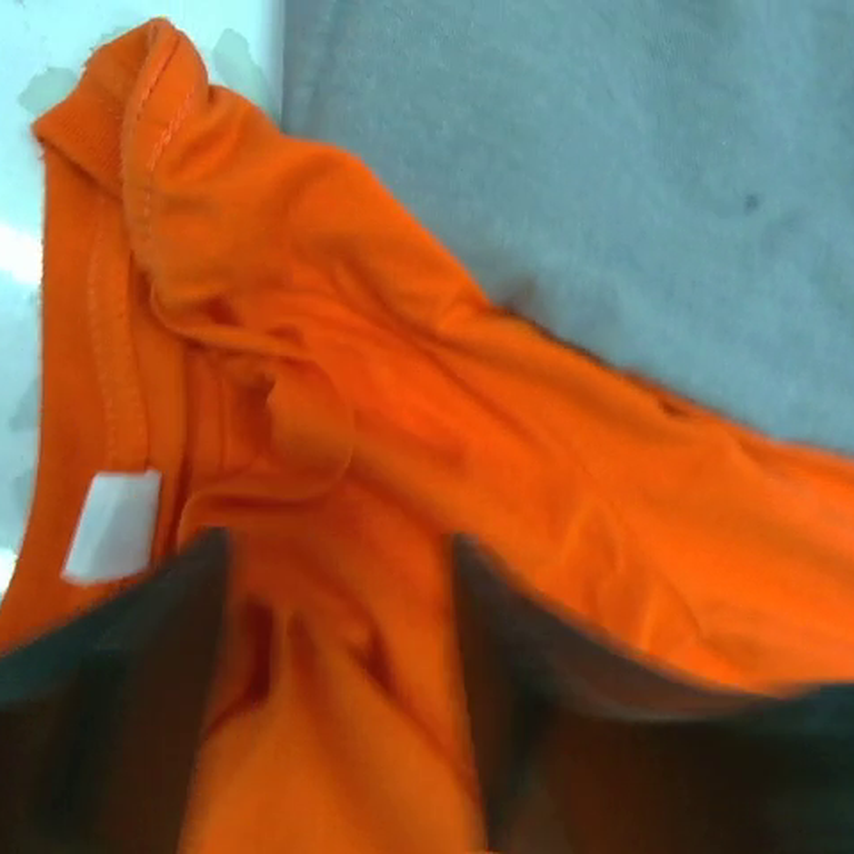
How big is the sideways gap from the hand to the orange-red cloth located at (264,338), and which way (cm)? Round it. Leave out the unit. Use signs: + is right.
-2

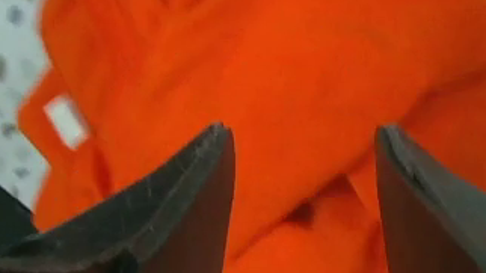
How big is the sideways gap from the hand to the small white tag located at (62,113), and which way (cm)? Round it. Leave out the unit. Positive means right.
-14

